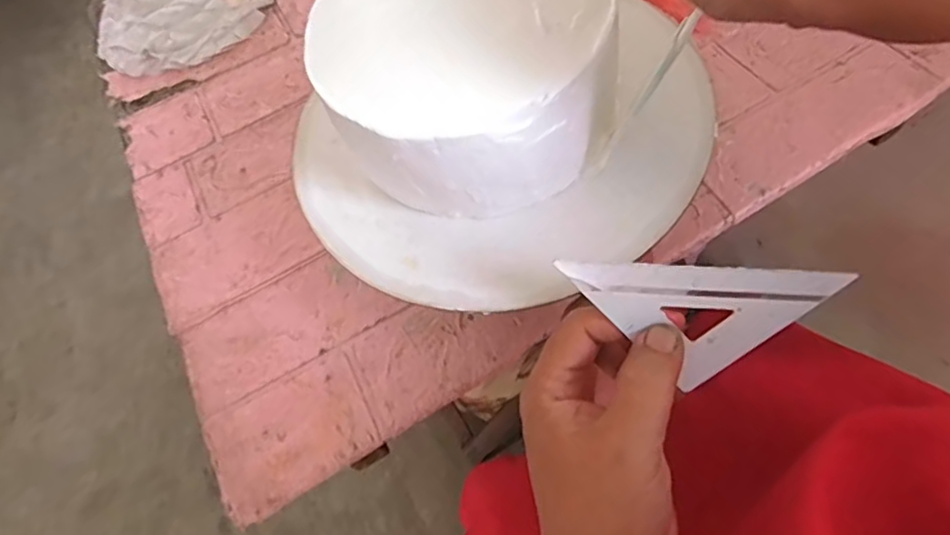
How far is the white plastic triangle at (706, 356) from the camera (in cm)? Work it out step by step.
Edge pixels: (552, 264), (856, 275)
Physical span ≈ 12.4 cm
Span in pixels = √((856 - 552)² + (275 - 264)²) = 304 px
Focal length ≈ 600 px
Depth = focal length × physical span / span in pixels = 600 × 12.4 / 304 = 24.5 cm
